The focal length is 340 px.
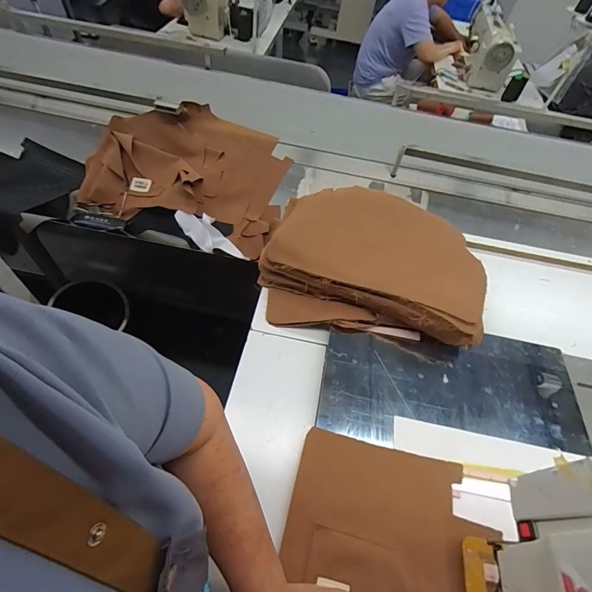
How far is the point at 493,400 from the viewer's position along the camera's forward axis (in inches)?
23.08

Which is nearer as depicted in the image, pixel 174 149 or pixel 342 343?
pixel 342 343

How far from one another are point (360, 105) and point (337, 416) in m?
1.228

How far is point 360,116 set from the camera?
1364 millimetres

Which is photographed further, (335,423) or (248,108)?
(248,108)

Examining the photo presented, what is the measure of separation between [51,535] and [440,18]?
96.36 inches

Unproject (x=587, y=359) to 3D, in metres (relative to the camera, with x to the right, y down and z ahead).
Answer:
(0.572, 0.126, 0.664)

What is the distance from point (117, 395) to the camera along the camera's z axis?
21.1 cm

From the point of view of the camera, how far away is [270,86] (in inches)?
45.52

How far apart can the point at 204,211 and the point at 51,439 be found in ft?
2.820

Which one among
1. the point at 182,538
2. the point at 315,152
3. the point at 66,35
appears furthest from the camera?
the point at 66,35

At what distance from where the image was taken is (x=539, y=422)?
0.572m

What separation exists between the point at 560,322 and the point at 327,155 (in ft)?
2.473

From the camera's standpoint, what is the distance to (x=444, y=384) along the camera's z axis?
1.959 feet

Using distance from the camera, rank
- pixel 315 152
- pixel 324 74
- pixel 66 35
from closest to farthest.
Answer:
pixel 315 152 < pixel 66 35 < pixel 324 74

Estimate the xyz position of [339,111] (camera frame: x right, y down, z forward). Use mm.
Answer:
(168, -716, 1312)

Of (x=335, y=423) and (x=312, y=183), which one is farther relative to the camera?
(x=312, y=183)

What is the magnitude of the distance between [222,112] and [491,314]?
1.059m

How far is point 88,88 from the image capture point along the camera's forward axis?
92.0 centimetres

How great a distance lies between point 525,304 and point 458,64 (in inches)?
63.96

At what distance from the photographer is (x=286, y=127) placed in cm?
130.4

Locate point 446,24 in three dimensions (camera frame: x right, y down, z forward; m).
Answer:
(0.811, -1.466, 1.828)

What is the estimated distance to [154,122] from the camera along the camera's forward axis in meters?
0.972
